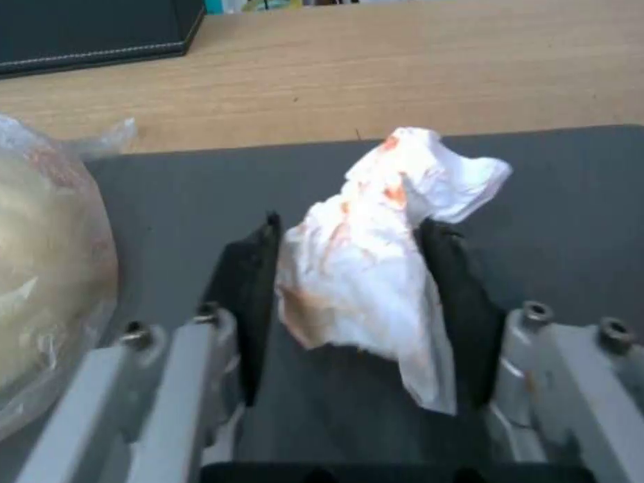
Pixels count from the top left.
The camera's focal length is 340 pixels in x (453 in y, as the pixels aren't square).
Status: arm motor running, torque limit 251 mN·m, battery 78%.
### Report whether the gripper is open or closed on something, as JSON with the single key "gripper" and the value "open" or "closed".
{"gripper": "closed"}

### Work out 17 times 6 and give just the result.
102

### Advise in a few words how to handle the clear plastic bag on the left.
Gently, to avoid tearing it

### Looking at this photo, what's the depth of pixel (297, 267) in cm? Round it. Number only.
11

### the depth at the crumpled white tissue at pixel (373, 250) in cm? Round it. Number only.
11

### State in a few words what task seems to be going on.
Picking up a used, crumpled tissue

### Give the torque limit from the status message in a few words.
251 mN·m

